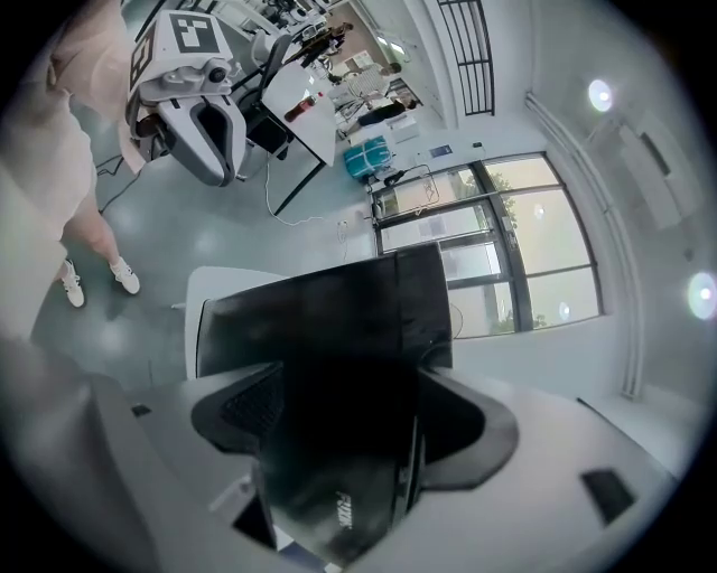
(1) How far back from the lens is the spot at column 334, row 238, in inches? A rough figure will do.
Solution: 89 in.
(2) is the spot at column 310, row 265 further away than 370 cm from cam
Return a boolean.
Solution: False
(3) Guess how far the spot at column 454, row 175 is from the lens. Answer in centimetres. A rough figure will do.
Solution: 290 cm.
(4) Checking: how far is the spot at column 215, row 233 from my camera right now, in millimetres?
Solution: 941 mm.
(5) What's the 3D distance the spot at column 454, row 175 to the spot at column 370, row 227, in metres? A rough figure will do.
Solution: 2.20 m.
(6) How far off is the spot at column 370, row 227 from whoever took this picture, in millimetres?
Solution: 3505 mm.
